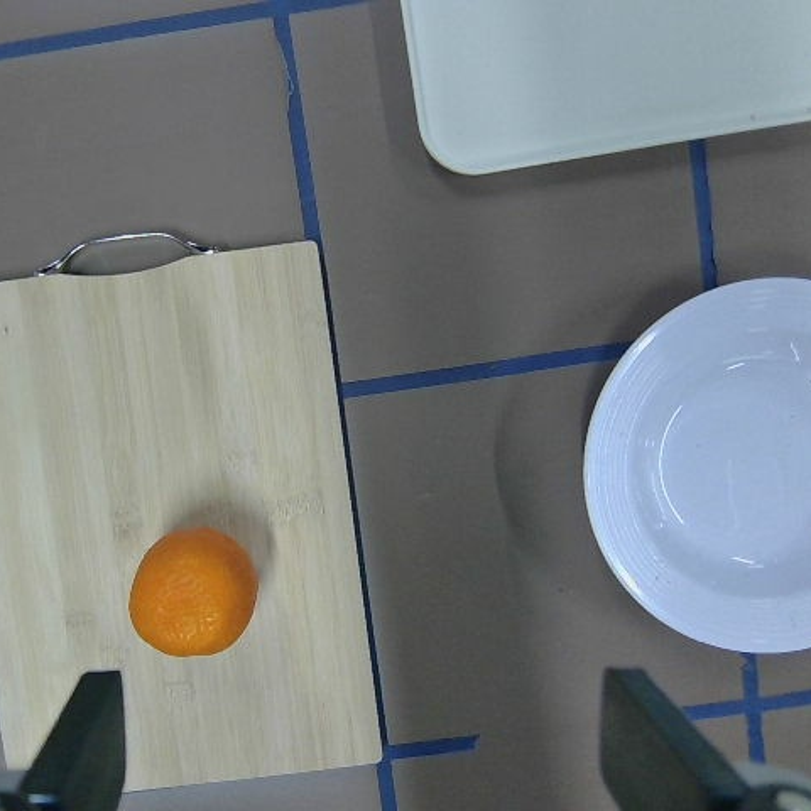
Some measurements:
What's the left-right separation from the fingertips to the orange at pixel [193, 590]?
6.9 centimetres to the left.
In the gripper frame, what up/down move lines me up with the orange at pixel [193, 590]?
7.0 centimetres down.
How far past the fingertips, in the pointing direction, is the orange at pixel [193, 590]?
25.4 centimetres.
